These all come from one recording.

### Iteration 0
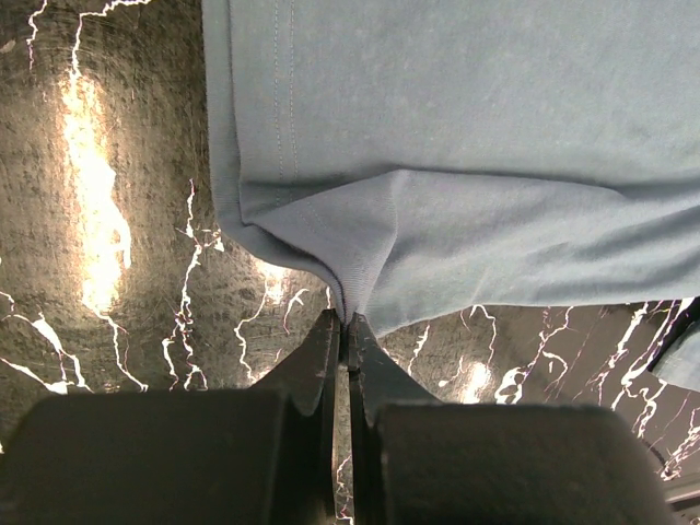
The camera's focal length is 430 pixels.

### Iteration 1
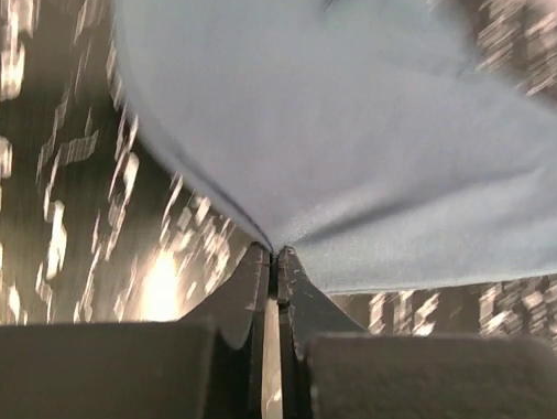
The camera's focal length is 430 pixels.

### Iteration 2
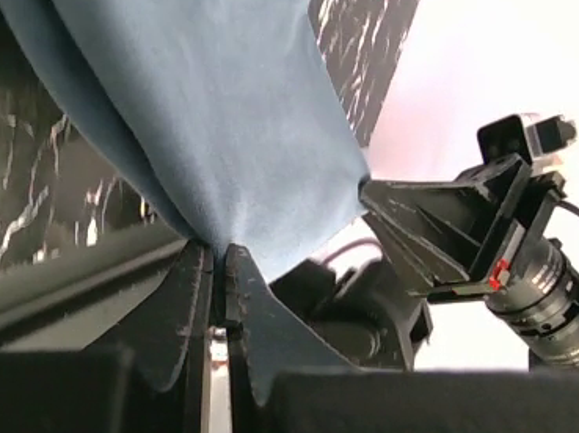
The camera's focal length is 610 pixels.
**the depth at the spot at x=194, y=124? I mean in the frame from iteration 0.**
0.162 m

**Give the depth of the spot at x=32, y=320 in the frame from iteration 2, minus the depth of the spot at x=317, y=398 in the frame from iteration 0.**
0.221 m

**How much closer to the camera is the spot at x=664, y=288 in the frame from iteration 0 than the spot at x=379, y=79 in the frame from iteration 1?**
0.225 m

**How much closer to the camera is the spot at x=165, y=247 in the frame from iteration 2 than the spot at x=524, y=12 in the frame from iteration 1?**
0.253 m

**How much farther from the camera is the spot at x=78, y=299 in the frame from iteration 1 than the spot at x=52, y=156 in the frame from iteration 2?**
0.112 m

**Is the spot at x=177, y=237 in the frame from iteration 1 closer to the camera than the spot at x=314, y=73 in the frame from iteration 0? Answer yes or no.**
No

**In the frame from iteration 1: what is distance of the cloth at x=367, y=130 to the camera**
0.489 m

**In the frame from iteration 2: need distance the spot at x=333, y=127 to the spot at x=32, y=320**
0.188 m

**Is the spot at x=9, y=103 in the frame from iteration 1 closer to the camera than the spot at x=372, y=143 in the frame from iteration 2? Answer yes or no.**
Yes

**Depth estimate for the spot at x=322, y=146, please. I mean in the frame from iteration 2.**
0.329 m

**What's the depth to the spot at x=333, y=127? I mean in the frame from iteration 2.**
0.342 m

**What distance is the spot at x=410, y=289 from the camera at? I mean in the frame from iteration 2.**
0.401 m

